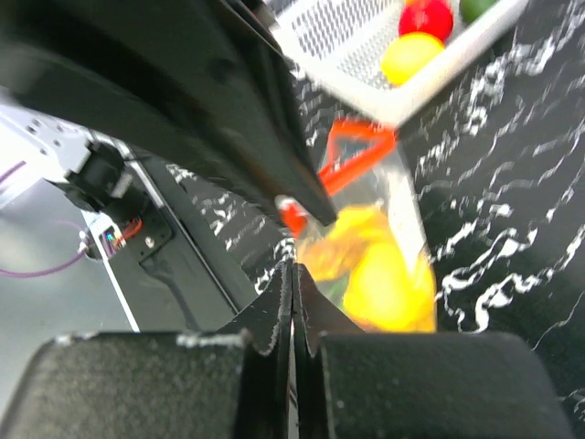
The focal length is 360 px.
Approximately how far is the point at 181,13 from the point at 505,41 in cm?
59.7

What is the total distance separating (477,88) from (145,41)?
530mm

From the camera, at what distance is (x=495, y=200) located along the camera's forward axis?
0.43m

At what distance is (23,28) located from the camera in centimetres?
8.7

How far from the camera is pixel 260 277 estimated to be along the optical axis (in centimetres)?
47.2

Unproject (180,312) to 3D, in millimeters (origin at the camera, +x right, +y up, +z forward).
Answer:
(-155, -119, 480)

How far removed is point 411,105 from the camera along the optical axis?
47.8cm

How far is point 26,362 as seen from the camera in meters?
0.52

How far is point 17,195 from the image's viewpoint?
0.71 metres

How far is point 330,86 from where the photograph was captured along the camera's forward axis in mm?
548

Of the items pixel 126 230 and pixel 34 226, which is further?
pixel 34 226

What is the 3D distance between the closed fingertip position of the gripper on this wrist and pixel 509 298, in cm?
32.7

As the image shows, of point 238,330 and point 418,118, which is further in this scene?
point 418,118

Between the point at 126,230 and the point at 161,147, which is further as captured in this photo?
the point at 126,230

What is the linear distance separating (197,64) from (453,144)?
1.469 ft

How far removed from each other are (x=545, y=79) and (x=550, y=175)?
0.511 feet

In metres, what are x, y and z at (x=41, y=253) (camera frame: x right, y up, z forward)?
(-0.440, -0.053, 0.613)

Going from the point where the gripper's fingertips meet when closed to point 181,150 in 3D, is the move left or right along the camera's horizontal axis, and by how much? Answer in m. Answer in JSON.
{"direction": "left", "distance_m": 0.039}

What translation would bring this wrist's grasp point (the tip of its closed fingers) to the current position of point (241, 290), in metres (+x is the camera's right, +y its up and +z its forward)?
(-0.070, -0.069, 0.324)

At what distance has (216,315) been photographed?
0.46 m

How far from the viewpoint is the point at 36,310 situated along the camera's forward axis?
0.56 metres

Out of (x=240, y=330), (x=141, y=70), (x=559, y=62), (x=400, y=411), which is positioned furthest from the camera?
(x=559, y=62)

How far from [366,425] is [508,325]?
0.41 metres

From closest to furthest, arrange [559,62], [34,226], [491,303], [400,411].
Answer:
[400,411] < [491,303] < [559,62] < [34,226]

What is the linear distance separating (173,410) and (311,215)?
0.13m

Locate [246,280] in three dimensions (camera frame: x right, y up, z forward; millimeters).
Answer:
(-66, -76, 478)

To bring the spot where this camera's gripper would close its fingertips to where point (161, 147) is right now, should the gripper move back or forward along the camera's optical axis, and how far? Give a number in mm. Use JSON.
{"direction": "back", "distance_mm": 25}
